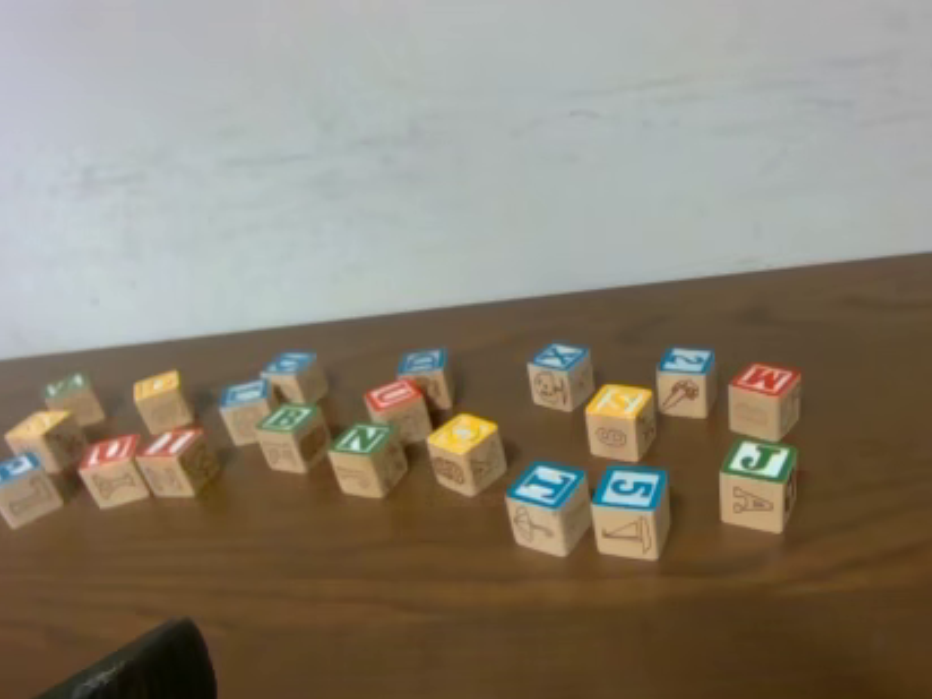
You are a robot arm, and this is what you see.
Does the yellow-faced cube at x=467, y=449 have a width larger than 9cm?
no
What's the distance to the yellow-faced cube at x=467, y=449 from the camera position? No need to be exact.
around 39cm
